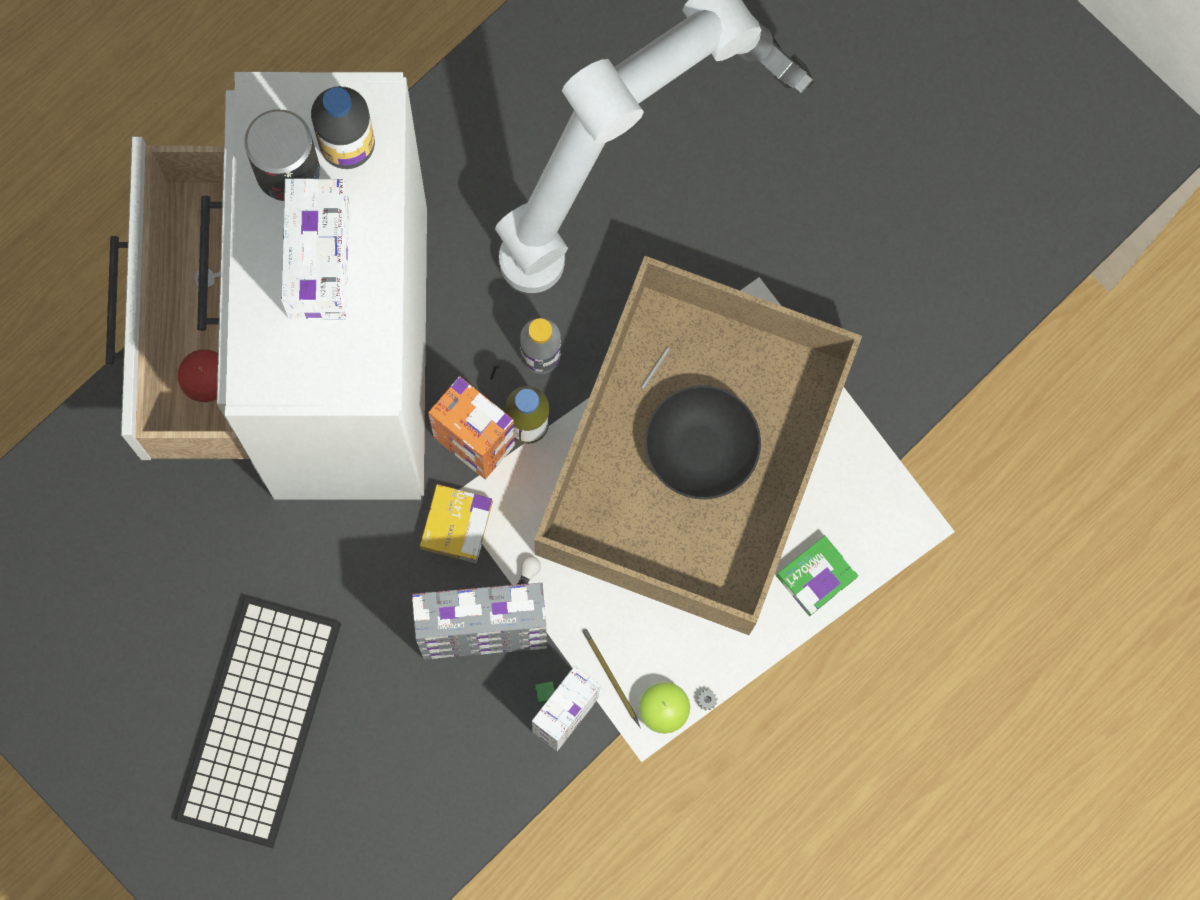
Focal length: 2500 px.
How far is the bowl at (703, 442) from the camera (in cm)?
328.3
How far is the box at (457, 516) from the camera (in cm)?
326.9
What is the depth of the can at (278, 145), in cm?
277.8
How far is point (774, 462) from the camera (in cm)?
330.8
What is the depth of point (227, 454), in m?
3.091
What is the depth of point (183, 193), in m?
3.183
